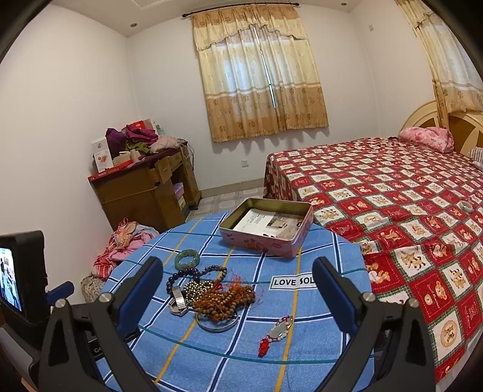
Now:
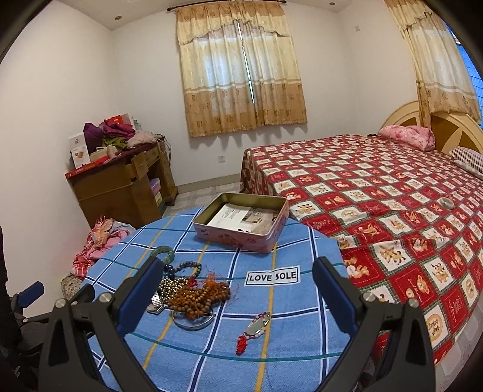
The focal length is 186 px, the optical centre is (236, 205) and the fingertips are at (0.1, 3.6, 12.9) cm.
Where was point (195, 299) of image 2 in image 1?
[220, 302]
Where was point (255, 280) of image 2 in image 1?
[279, 284]
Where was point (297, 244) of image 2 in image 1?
[321, 249]
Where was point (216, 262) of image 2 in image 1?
[242, 266]
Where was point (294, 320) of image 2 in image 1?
[317, 324]
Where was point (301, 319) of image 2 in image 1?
[324, 323]
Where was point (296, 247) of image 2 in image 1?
[320, 252]
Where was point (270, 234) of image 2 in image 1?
[295, 239]
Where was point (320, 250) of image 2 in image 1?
[344, 255]
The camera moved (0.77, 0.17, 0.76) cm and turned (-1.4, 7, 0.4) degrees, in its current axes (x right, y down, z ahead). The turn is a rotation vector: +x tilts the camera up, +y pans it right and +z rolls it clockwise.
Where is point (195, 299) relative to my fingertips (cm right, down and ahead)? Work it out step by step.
Match in image 1: (220, 302)
Lens distortion: too large to triangulate
Estimated depth ≈ 26.4 cm
Right of the camera ≈ -6.5 cm
Down from the camera ≈ 14.9 cm
From the fingertips = (right, down, depth) - fingertips = (-6.5, 14.9, 26.4) - (0.1, 3.6, 12.9) = (-6.6, 11.3, 13.5) cm
Between the fingers? no
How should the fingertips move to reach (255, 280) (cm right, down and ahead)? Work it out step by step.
Match in image 1: (279, 284)
Lens distortion: small
With the camera's turn undone = (279, 284) rotated by (1.4, -7, -0.4) degrees = (256, 277)
Shift in y = 277 - 280 = -3 px, too small to triangulate
Estimated depth ≈ 30.9 cm
Right of the camera ≈ 3.4 cm
Down from the camera ≈ 13.2 cm
From the fingertips = (right, down, depth) - fingertips = (3.4, 13.2, 30.9) - (0.1, 3.6, 12.9) = (3.3, 9.6, 18.0) cm
Between the fingers? no
